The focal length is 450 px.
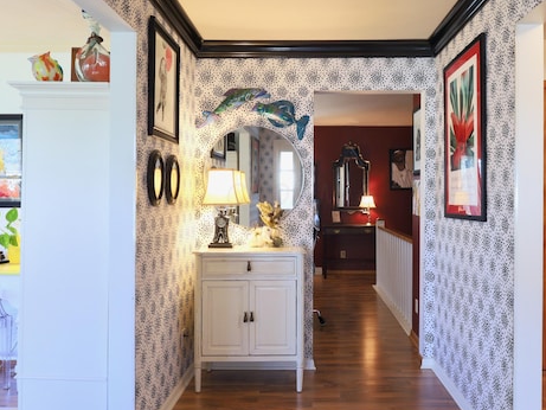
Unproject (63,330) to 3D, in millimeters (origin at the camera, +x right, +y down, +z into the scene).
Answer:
(-1122, 670, 2535)

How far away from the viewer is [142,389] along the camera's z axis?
8.23 ft

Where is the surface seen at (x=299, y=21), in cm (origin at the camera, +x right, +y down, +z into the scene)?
(19, -131, 320)

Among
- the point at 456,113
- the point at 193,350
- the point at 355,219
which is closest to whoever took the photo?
the point at 456,113

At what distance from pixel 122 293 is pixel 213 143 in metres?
1.68

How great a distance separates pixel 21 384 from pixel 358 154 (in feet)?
20.7

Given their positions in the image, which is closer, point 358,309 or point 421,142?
point 421,142

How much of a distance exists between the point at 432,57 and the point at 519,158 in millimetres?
1760

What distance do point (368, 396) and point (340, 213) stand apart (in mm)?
4942

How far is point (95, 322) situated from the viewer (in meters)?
2.52

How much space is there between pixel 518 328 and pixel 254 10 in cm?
246

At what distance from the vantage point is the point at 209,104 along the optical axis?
3696 mm

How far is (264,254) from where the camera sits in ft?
10.5

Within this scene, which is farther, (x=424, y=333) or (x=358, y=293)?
(x=358, y=293)

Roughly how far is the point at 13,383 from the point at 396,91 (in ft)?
12.0

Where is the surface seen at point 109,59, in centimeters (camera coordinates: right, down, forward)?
(-92, -82, 261)

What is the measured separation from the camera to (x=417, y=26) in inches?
128

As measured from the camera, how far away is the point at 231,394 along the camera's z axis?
3.22 metres

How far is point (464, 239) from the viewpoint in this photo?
285 centimetres

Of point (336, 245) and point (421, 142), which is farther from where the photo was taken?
point (336, 245)

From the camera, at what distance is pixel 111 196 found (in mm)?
2374

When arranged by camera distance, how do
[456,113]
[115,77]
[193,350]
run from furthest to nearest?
[193,350]
[456,113]
[115,77]

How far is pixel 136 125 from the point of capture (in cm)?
238
